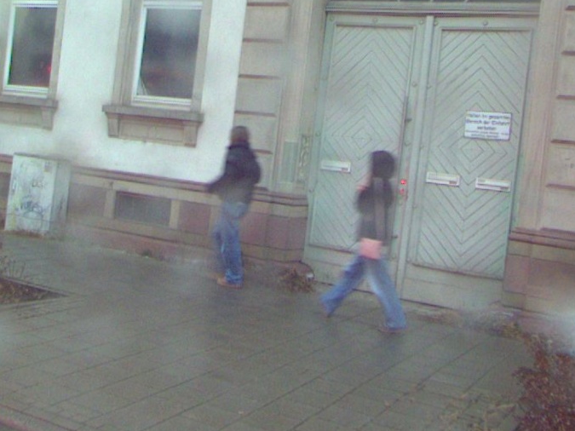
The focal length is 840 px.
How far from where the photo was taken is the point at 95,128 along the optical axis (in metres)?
11.1

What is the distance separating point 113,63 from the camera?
1105 cm

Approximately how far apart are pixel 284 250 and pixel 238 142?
5.04 feet

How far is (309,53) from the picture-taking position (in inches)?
388

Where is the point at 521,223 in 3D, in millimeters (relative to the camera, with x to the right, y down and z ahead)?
(2338, 65, 8873)

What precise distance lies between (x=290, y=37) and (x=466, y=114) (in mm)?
2176

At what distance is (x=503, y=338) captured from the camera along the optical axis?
830cm

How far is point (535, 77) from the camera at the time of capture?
9155 millimetres

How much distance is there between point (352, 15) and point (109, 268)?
4060mm

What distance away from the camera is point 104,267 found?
9445 millimetres

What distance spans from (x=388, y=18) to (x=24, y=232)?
5455 mm

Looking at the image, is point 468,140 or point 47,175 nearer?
point 468,140

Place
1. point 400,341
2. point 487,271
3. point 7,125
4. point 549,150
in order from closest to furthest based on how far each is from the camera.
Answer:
point 400,341 → point 549,150 → point 487,271 → point 7,125

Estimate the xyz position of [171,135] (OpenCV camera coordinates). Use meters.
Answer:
(-1.51, -1.00, 10.65)

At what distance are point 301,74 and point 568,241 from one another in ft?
11.2

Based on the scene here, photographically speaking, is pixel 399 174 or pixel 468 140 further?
pixel 468 140

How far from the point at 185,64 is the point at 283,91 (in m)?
1.49

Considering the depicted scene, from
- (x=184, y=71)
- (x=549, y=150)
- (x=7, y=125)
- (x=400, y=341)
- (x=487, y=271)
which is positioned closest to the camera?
(x=400, y=341)

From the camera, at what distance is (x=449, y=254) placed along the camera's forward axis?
31.5 feet

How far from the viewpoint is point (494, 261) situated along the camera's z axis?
370 inches

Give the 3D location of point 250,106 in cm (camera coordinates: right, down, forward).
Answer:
(-45, -126, 1002)

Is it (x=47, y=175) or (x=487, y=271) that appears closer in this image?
(x=487, y=271)

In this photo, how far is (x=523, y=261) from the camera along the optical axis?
880 centimetres
